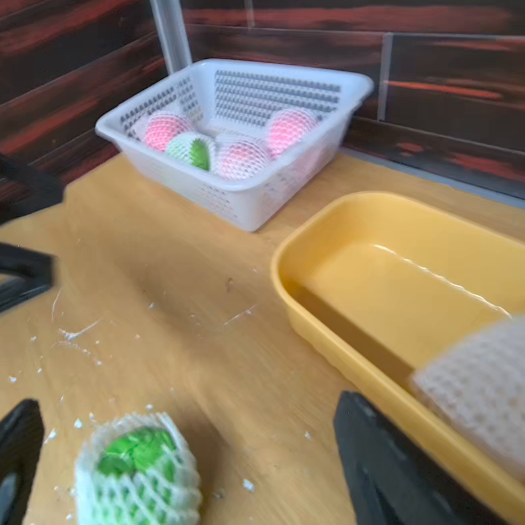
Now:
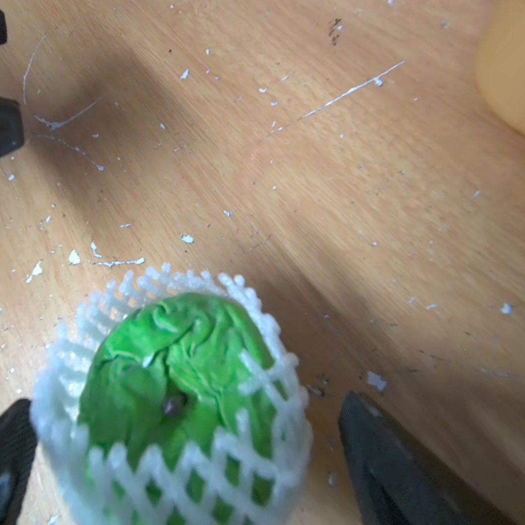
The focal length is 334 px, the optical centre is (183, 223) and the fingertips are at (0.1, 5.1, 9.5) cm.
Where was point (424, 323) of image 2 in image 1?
[271, 446]
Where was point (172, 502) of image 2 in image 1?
[132, 497]
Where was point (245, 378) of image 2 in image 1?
[163, 455]
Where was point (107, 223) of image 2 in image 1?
[101, 399]
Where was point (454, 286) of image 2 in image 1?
[284, 424]
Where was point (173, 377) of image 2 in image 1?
[134, 462]
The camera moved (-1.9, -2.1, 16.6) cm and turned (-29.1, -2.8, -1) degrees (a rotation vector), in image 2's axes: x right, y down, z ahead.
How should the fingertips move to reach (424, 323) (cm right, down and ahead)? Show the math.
Match in image 1: (271, 446)
Lens distortion: small
Corrected for the turn = (271, 446) rotated by (29.1, 2.8, 1) degrees = (271, 253)
Parallax in x = 271 − 424 = -153 px
Pixels from centre = 271 − 183 = 88 px
Depth = (focal length × move right − pixels from centre × move ahead) ÷ parallax = (334 × (-1.9) − 88 × 16.6) ÷ (-153) = (-634.6 − 1460.8) ÷ (-153) = -2095.4 ÷ (-153) = 13.7 cm
Right of the camera ≈ 9.9 cm
Down from the camera ≈ 3.8 cm
Offset = (right, down, depth) − fingertips = (9.9, 3.8, 13.7) − (0.1, 5.1, 9.5) = (9.8, -1.3, 4.2) cm
Would the fingertips close on that exact spot? no
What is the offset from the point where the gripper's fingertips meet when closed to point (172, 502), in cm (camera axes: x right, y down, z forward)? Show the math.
Match in image 1: (132, 497)
Lens distortion: small, but non-square pixels can throw off triangulation
Depth by eye ≈ 7.6 cm
Right of the camera ≈ -0.2 cm
Down from the camera ≈ 6.0 cm
Offset = (right, down, depth) − fingertips = (-0.2, 6.0, 7.6) − (0.1, 5.1, 9.5) = (-0.3, 0.9, -1.9) cm
Would the fingertips close on that exact spot? yes
